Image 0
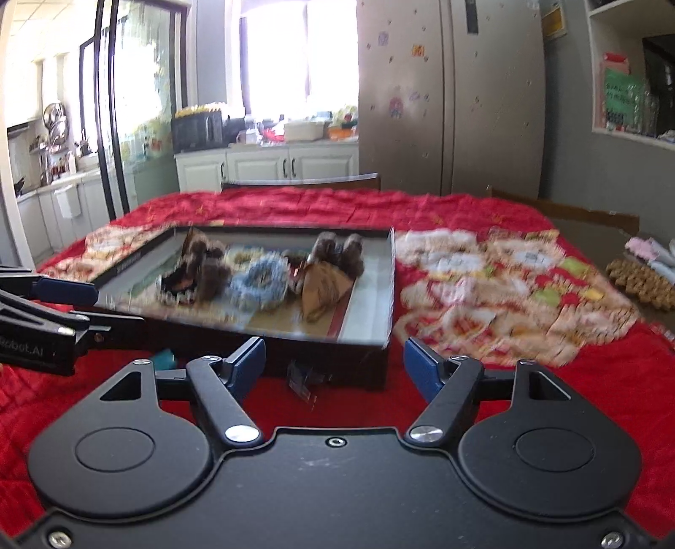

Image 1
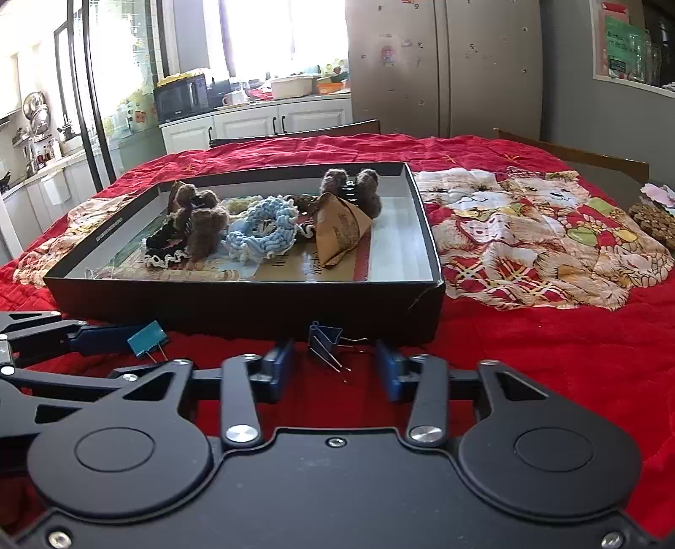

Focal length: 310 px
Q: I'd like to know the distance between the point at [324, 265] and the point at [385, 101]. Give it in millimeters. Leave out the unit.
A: 1262
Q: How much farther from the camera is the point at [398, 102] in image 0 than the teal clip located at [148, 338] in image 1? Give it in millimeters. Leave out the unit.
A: 1083
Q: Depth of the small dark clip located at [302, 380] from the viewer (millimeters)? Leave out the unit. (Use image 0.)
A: 195
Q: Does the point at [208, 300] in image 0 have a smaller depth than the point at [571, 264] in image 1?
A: no
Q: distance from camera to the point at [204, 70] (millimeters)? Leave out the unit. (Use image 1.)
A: 1659
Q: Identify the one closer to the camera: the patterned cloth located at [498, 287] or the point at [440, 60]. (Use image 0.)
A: patterned cloth located at [498, 287]
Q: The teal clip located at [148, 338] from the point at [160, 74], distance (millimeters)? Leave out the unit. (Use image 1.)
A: 2502
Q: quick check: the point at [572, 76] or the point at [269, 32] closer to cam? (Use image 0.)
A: point at [572, 76]
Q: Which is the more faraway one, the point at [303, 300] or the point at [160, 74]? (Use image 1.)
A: point at [160, 74]
